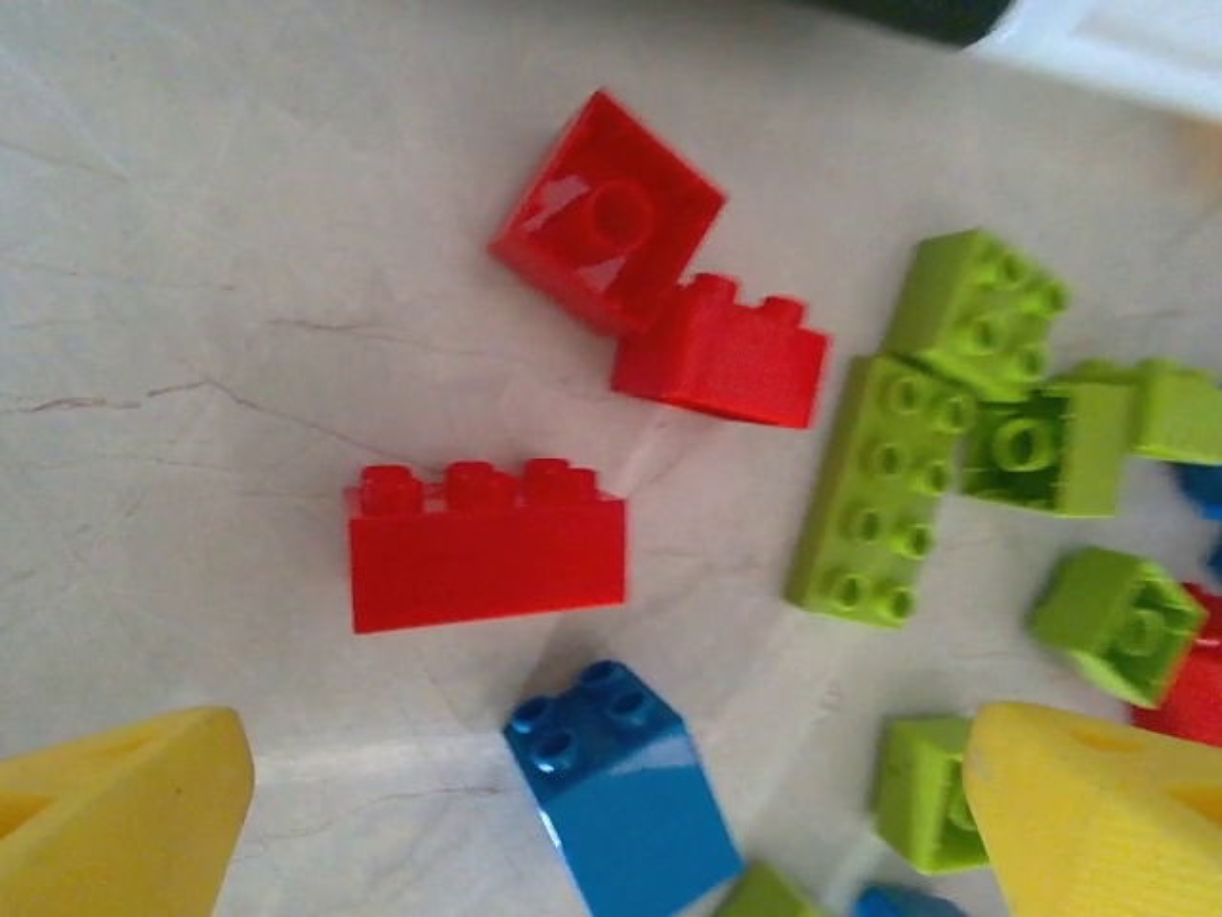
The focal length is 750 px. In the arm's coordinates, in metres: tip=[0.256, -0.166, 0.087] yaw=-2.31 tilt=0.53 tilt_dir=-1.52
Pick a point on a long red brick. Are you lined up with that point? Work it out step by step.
Long red brick: at (487, 545)
Where the gripper would land: (475, 601)
Offset right in the picture ≈ -0.005 m
Offset up in the picture ≈ 0.019 m
Picture right, in the arm's axes = (cos(yaw), sin(yaw)) = (cos(-2.31), sin(-2.31)) = (-0.674, -0.739)
Picture up, in the arm's axes = (-sin(yaw), cos(yaw)) = (0.739, -0.674)
Move = offset right * picture right + offset up * picture up = -0.005 * (-0.674, -0.739) + 0.019 * (0.739, -0.674) = (0.017, -0.009) m
Goal = tip + move = (0.256, -0.166) + (0.017, -0.009) = (0.273, -0.175) m
Distance to move = sqrt(0.017^2 + (-0.009)^2) = 0.019 m
Lined up (within 0.02 m)? 0.019 < 0.02, so yes
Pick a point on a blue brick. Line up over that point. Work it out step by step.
Blue brick: at (631, 812)
Where the gripper would land: (475, 601)
Offset right in the picture ≈ 0.022 m
Offset up in the picture ≈ -0.034 m
Picture right, in the arm's axes = (cos(yaw), sin(yaw)) = (cos(-2.31), sin(-2.31)) = (-0.674, -0.739)
Picture up, in the arm's axes = (-sin(yaw), cos(yaw)) = (0.739, -0.674)
Move = offset right * picture right + offset up * picture up = 0.022 * (-0.674, -0.739) + (-0.034) * (0.739, -0.674) = (-0.040, 0.007) m
Goal = tip + move = (0.256, -0.166) + (-0.040, 0.007) = (0.216, -0.159) m
Distance to move = sqrt((-0.040)^2 + 0.007^2) = 0.041 m
Lined up to begin with (within 0.02 m)? 0.041 >= 0.02, so no
